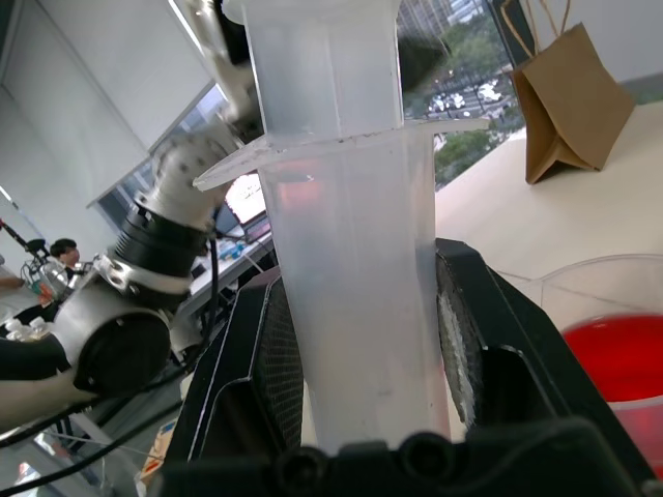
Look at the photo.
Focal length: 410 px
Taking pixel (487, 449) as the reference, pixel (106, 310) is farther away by 9 inches.
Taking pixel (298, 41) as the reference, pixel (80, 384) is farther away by 8 inches.
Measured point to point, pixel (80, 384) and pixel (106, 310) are 2 inches apart.
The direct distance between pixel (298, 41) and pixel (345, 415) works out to 3 inches.
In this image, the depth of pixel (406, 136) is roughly 3 inches.
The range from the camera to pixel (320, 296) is 3 inches.
